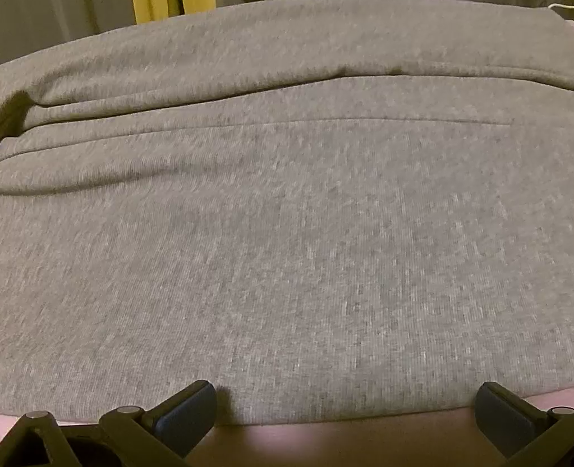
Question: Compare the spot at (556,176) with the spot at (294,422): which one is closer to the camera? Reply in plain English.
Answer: Checking the spot at (556,176) against the spot at (294,422), the one with less depth is the spot at (294,422).

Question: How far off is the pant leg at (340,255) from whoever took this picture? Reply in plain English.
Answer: Along the camera's viewing axis, the pant leg at (340,255) is 187 millimetres out.

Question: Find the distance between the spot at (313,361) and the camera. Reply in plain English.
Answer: Relative to the camera, the spot at (313,361) sits at a depth of 155 millimetres.

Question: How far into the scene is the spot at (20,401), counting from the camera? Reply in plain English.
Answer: From the lens, the spot at (20,401) is about 148 millimetres away.

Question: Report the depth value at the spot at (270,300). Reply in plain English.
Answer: The spot at (270,300) appears at a camera distance of 175 millimetres.

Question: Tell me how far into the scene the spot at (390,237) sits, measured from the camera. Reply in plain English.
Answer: The depth of the spot at (390,237) is 191 millimetres.

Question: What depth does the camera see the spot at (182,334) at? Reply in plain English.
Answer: The z-distance from the camera to the spot at (182,334) is 168 millimetres.

